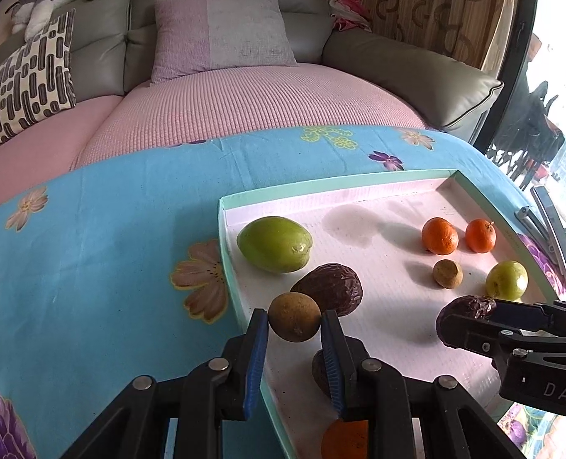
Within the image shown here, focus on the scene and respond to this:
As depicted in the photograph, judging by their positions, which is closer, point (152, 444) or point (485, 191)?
point (152, 444)

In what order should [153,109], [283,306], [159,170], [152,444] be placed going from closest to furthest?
[152,444], [283,306], [159,170], [153,109]

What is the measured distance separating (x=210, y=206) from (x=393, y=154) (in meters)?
0.252

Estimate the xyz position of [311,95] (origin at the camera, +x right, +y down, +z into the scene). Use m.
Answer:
(0.052, -0.260, 0.441)

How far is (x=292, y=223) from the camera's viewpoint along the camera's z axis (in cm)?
17.0

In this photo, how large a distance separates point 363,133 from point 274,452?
1.282ft

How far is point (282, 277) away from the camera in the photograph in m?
0.178

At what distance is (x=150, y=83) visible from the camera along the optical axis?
529 mm

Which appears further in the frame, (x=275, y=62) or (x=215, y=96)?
(x=275, y=62)

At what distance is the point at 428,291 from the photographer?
17.6cm

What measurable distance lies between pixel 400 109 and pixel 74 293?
0.627 m

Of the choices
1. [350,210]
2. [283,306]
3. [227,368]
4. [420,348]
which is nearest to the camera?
[227,368]

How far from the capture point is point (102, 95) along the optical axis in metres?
0.607

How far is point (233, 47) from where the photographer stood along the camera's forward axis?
54.2cm

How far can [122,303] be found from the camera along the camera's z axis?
0.156m

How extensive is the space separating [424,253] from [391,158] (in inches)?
6.39

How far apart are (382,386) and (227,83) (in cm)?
55.1

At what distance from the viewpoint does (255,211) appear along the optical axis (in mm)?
210

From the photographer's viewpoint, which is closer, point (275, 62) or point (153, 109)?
point (153, 109)

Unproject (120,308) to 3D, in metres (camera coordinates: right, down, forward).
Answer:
(-0.120, 0.055, 0.153)

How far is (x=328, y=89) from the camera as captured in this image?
476 mm

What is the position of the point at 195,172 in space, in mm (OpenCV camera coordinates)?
(-94, -62, 259)

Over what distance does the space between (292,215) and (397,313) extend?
0.388ft
